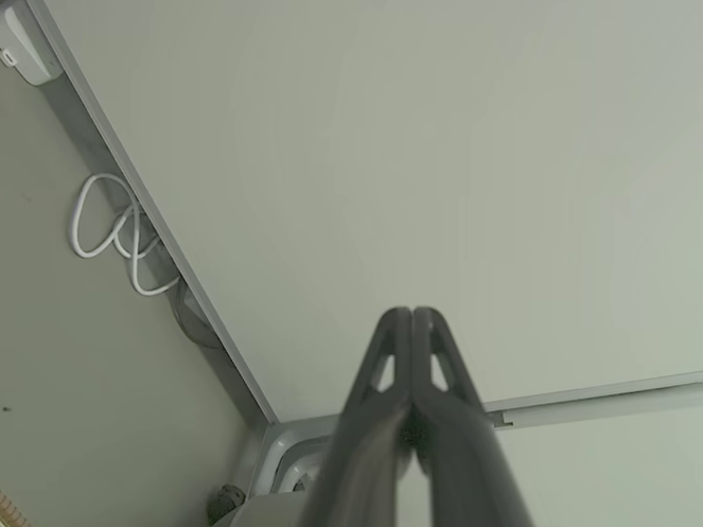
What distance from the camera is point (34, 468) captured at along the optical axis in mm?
608

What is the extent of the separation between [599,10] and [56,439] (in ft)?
2.617

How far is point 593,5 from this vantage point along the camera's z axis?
554 mm

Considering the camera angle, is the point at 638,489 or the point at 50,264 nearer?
the point at 50,264

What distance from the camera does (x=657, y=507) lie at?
93.6cm

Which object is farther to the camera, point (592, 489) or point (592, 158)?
point (592, 489)

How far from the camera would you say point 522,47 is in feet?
1.938

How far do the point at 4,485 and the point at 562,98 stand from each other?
756mm

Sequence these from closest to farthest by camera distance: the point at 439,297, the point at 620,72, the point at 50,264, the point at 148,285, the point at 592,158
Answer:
the point at 620,72
the point at 592,158
the point at 50,264
the point at 439,297
the point at 148,285

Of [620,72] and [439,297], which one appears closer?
[620,72]

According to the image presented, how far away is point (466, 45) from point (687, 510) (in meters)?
0.982

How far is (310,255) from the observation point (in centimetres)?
78.5

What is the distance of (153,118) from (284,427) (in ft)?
1.907

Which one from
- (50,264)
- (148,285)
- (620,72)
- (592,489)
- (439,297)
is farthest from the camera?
(592,489)

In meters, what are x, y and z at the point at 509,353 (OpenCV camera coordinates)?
(0.260, 0.148, 0.819)

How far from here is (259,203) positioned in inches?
29.70

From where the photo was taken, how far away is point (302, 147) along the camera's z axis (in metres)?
0.702

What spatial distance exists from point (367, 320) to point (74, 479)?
433mm

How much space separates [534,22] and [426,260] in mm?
340

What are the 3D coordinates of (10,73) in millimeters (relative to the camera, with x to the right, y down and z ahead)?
(-419, -235, 699)

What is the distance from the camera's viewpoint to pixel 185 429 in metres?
0.858

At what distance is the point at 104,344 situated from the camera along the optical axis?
74.8 cm

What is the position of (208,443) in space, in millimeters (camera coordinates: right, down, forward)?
(-240, 307, 907)
